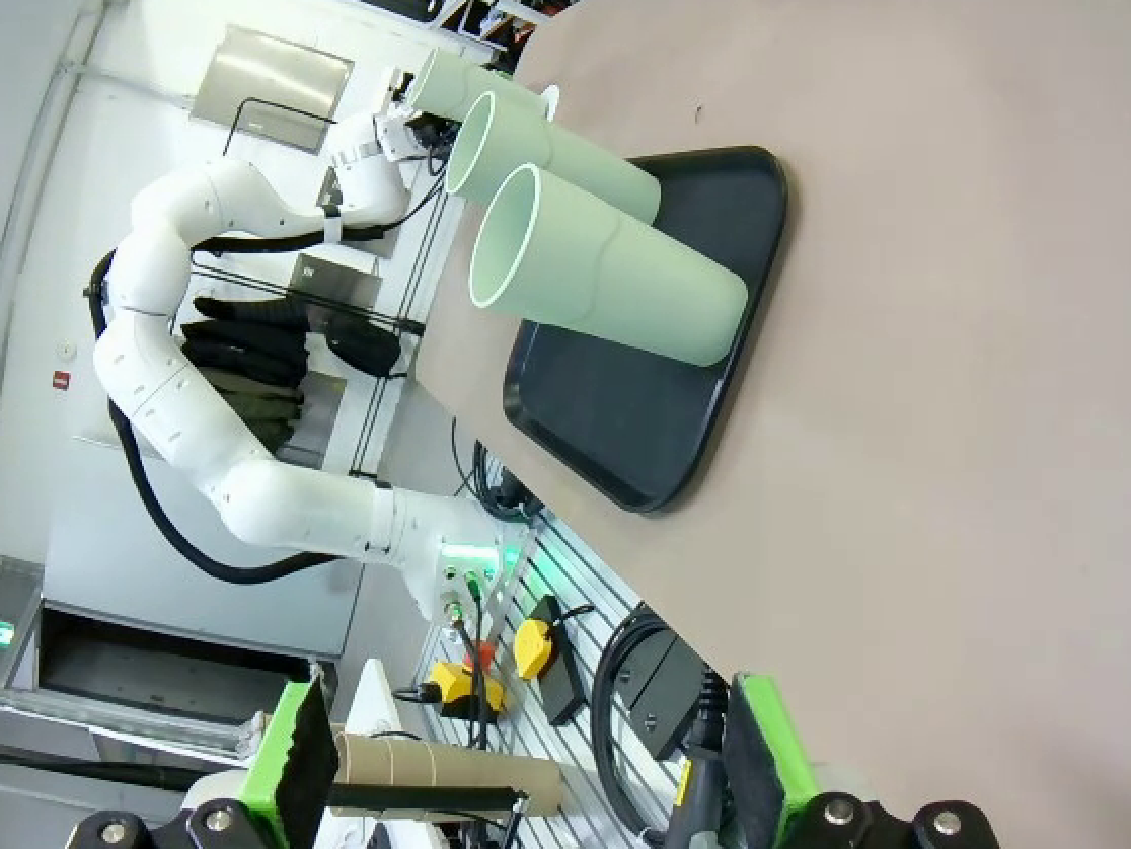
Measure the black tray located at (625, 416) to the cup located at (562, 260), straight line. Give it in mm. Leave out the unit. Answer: 194
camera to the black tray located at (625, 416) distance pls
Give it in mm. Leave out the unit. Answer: 547
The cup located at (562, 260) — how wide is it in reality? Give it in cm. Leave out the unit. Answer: 7
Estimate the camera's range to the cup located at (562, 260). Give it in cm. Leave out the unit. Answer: 37
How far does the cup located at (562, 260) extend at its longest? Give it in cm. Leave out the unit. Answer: 17
